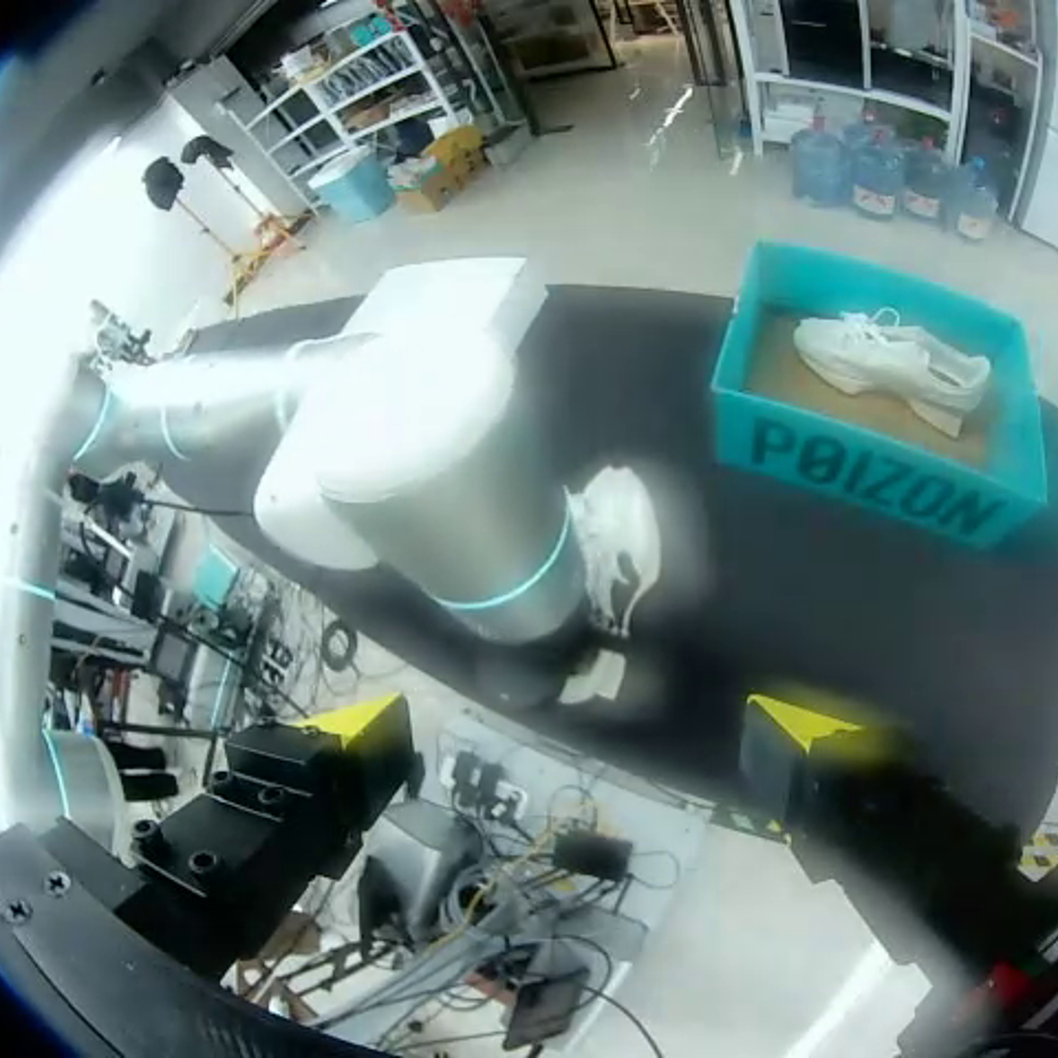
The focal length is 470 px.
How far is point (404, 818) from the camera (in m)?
1.020
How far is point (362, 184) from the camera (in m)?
2.580
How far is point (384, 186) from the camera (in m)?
2.732
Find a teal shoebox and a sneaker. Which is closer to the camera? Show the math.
Teal shoebox: at (858, 450), depth ≈ 41.9 cm
Sneaker: at (613, 512), depth ≈ 54.8 cm
Depths: 41.9 < 54.8
Closer: teal shoebox
